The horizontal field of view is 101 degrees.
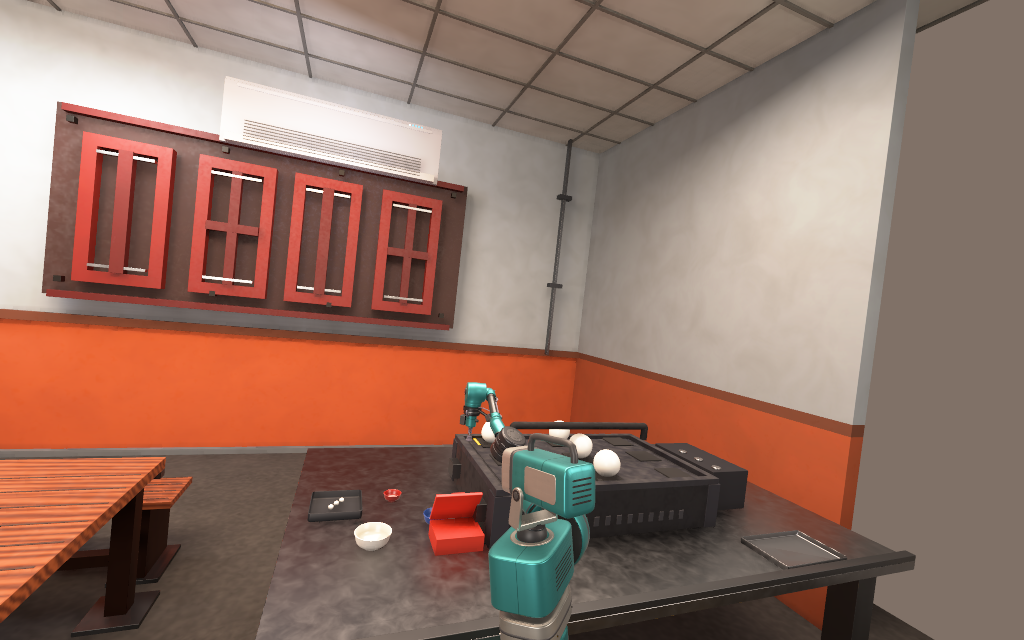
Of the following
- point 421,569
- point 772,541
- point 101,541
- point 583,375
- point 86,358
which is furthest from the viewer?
point 583,375

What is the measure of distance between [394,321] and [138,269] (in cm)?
222.1

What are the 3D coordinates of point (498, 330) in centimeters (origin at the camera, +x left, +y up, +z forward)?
(16.8, -13.1, 535.2)

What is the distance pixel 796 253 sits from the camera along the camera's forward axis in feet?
9.959

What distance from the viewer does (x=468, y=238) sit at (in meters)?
5.147

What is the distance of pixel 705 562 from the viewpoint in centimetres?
168.0

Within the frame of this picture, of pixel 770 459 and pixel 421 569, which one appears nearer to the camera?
pixel 421 569

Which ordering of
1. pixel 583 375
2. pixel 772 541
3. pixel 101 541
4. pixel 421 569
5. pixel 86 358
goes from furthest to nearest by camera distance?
pixel 583 375
pixel 86 358
pixel 101 541
pixel 772 541
pixel 421 569

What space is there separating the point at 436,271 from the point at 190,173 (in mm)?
2422

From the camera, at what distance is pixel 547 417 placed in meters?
5.666

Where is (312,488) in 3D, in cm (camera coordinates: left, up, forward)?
(90.2, -76.2, 194.2)

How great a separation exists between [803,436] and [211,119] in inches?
225.98

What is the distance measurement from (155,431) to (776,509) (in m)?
5.228

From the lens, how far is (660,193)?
4473mm

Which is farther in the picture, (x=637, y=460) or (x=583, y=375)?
(x=583, y=375)

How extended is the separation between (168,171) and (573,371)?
4.776 meters

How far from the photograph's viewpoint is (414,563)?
1.473m

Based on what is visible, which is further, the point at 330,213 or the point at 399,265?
the point at 399,265

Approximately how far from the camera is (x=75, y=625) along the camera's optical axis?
2.107 m

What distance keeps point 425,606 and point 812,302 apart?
9.732 ft

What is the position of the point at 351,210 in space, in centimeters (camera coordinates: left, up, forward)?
(162.6, 110.9, 435.0)

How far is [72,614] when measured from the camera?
85.46 inches

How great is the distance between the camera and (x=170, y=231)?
393.5cm
